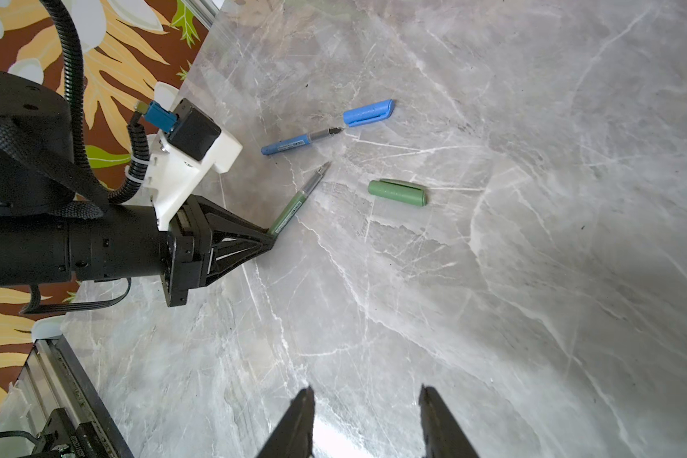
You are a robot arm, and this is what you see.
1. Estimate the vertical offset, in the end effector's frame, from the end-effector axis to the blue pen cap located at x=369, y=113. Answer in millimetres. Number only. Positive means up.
74
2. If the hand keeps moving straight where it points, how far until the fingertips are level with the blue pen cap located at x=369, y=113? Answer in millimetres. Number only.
263
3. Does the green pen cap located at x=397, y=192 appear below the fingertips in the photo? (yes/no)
no
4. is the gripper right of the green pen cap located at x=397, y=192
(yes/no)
no
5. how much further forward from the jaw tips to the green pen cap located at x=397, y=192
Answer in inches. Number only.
7.2
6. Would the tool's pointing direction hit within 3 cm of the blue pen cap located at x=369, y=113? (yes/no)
no
